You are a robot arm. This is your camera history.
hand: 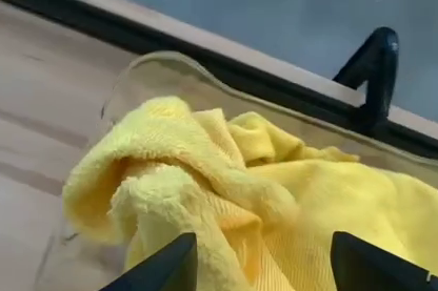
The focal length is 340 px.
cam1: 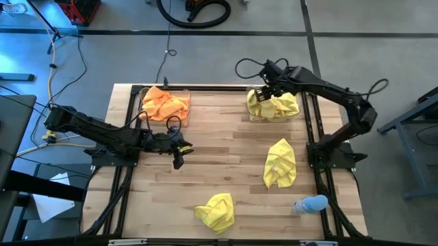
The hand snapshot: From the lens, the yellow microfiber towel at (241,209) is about 187 mm away.
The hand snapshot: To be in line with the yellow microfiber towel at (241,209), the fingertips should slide 8 mm to the left.
